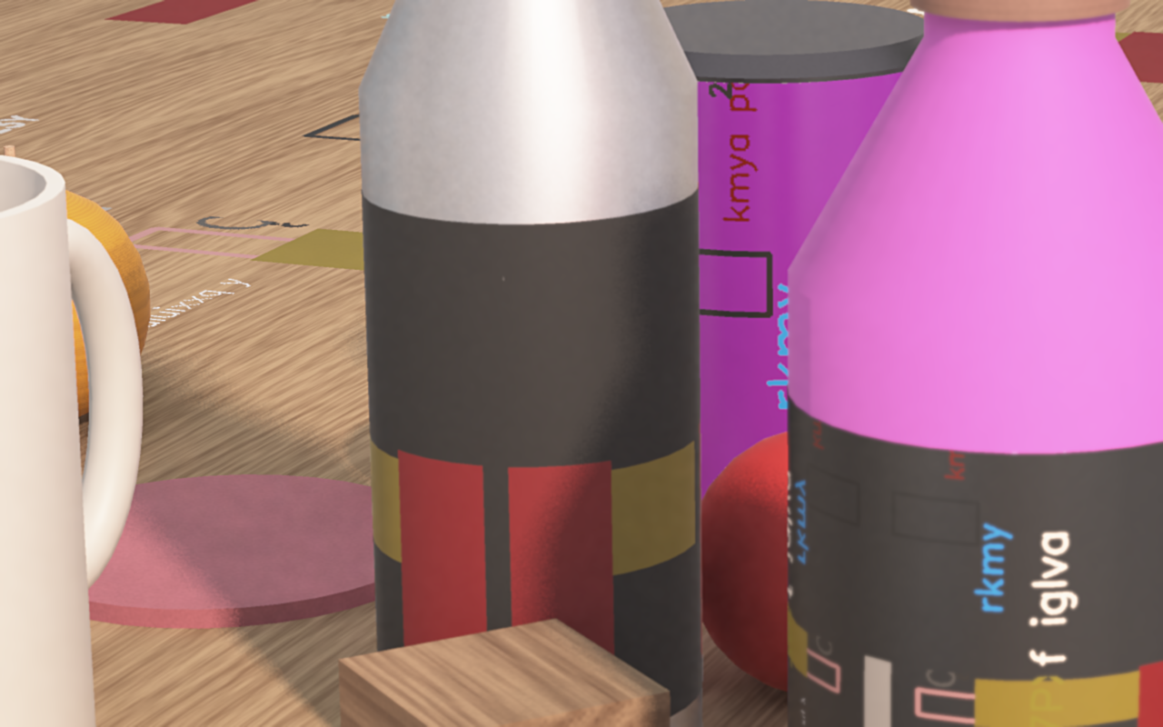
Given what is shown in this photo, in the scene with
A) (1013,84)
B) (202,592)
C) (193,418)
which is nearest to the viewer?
(1013,84)

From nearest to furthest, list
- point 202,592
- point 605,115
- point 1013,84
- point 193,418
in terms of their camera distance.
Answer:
point 1013,84 → point 605,115 → point 202,592 → point 193,418

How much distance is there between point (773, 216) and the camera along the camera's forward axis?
703 millimetres

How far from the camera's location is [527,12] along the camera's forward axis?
577 mm

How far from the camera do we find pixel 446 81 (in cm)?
57.9

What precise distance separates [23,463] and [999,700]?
7.38 inches

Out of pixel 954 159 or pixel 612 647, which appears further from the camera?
pixel 612 647

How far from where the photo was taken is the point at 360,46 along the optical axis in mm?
1339

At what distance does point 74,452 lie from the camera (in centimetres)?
60.6

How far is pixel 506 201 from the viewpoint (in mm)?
578

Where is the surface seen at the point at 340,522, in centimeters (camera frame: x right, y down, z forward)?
(-5.2, 3.4, 75.9)

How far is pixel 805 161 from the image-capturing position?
70.1cm

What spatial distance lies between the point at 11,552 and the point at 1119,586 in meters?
0.20

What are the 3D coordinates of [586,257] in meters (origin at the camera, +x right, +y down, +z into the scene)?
(0.001, -0.017, 0.582)

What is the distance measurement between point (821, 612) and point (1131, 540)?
0.04 m

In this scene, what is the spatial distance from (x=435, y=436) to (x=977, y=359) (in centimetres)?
15.0

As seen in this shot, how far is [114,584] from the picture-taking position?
721 millimetres

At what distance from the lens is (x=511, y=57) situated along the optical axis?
22.69 inches

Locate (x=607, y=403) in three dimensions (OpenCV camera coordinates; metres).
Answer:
(0.004, 0.007, 0.590)

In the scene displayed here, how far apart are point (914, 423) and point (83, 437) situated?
1.317 feet

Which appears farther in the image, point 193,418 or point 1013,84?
point 193,418

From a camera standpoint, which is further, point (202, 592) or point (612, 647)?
point (202, 592)

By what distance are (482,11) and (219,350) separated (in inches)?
13.73
